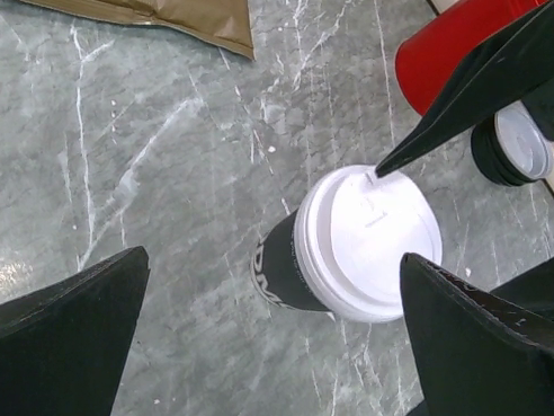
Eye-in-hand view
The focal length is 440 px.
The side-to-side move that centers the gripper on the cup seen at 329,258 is three centimetres to the right.
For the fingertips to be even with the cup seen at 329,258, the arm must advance five centimetres.
